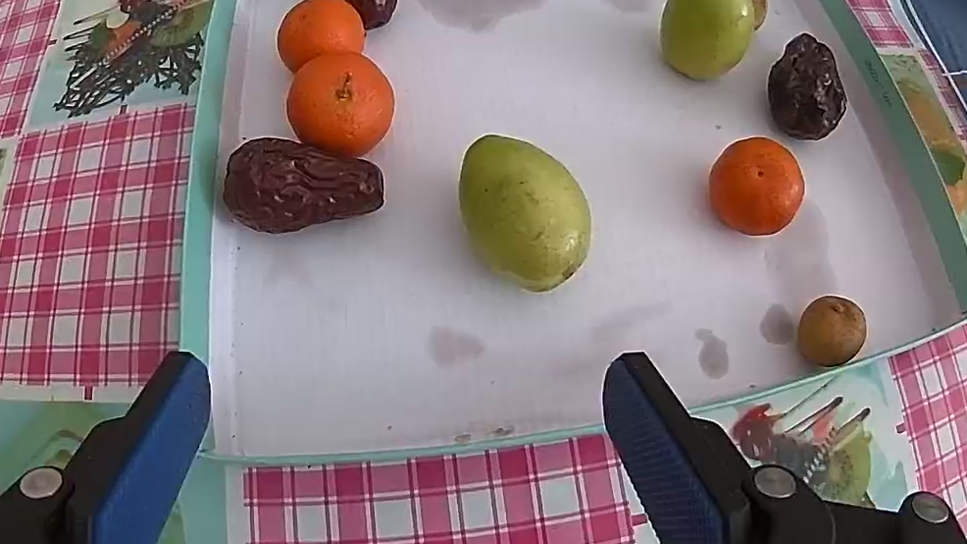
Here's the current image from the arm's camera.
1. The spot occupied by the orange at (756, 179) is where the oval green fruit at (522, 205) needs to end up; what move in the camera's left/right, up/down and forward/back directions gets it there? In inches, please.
right 3.4 inches, then up 0.4 inches, then forward 0.3 inches
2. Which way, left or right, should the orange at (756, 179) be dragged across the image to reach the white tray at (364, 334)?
left
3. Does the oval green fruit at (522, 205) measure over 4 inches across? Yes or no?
no
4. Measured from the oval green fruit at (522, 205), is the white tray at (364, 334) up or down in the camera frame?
down
